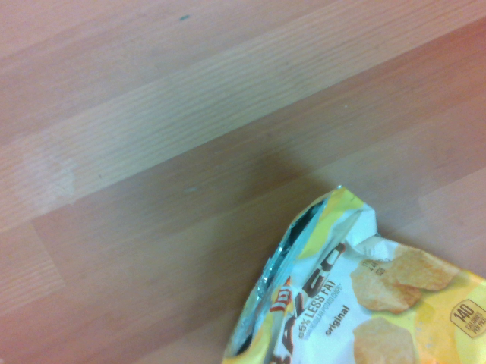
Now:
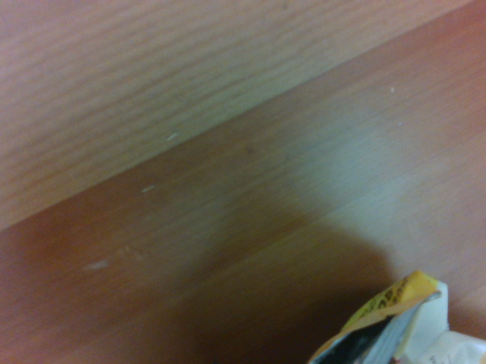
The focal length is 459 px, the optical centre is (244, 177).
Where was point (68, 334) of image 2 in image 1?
[175, 224]
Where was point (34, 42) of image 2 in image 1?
[171, 80]
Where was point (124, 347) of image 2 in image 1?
[202, 235]
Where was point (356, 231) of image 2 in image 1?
[328, 183]
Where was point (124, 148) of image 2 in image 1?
[207, 131]
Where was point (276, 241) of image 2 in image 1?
[283, 185]
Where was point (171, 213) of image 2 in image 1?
[228, 165]
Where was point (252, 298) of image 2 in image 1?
[269, 216]
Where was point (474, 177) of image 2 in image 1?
[399, 156]
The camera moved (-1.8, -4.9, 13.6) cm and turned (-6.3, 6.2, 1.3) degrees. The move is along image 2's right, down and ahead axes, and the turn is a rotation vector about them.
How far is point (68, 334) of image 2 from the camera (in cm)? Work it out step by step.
In image 1: (175, 224)
Lens distortion: small
With the camera's turn undone = (175, 224) rotated by (6.3, -6.2, -1.3) degrees = (124, 176)
Disparity in y = 176 − 334 = -158 px
Pixels from centre = 176 − 177 = -1 px
Depth = (focal length × move down − pixels from centre × move ahead) ÷ disparity = (459 × (-4.9) − (-1) × 13.6) ÷ (-158) = (-2249.1 − (-13.6)) ÷ (-158) = -2235.5 ÷ (-158) = 14.1 cm
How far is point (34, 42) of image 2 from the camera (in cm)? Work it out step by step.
In image 1: (171, 80)
Lens distortion: small
With the camera's turn undone = (171, 80) rotated by (6.3, -6.2, -1.3) degrees = (113, 25)
Disparity in x = 113 − 34 = 79 px
Pixels from centre = 113 − 244 = -131 px
Depth = (focal length × move right − pixels from centre × move ahead) ÷ disparity = (459 × (-1.8) − (-131) × 13.6) ÷ 79 = (-826.2 − (-1781.6)) ÷ 79 = 955.4 ÷ 79 = 12.1 cm
